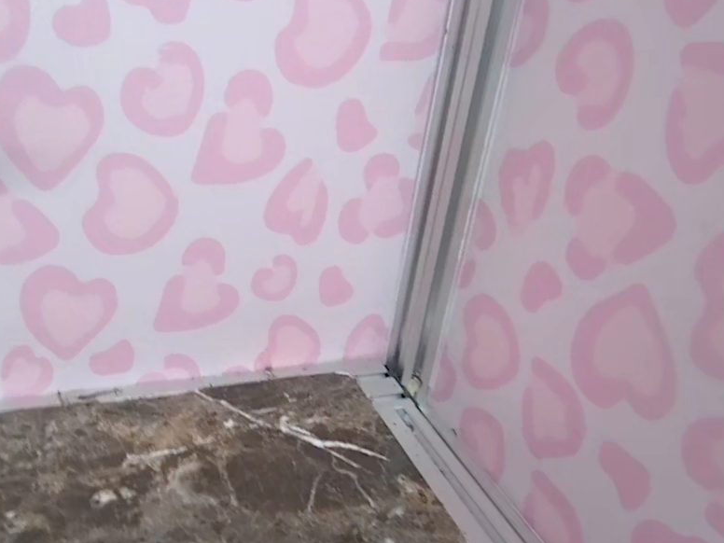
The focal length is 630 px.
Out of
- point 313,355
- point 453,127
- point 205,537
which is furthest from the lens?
point 313,355

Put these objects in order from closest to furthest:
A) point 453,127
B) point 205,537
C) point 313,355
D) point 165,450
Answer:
point 205,537 → point 165,450 → point 453,127 → point 313,355

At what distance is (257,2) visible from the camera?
44.2cm

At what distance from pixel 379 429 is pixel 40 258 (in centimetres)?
28.0

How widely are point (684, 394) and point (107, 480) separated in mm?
340

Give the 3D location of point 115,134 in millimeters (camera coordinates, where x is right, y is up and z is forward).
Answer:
(-177, 91, 427)

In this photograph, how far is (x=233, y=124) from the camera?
46.6 cm

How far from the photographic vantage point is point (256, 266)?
516mm

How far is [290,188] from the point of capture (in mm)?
506

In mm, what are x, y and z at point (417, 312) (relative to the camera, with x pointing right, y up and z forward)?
(40, -35, 575)

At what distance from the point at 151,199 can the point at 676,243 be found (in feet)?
1.079

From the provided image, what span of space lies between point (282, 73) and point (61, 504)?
1.048 ft

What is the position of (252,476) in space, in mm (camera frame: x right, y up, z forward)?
(-75, -128, 406)

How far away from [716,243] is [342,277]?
26.7cm

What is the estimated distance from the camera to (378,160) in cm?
53.3

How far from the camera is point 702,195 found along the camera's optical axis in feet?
1.248

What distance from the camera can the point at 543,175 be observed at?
0.471 metres

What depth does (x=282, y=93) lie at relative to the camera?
0.475 meters

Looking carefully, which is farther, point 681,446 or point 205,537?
point 681,446

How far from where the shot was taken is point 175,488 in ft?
1.255

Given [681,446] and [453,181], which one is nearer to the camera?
[681,446]

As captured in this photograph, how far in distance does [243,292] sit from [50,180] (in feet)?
0.579

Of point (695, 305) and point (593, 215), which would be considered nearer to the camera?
point (695, 305)
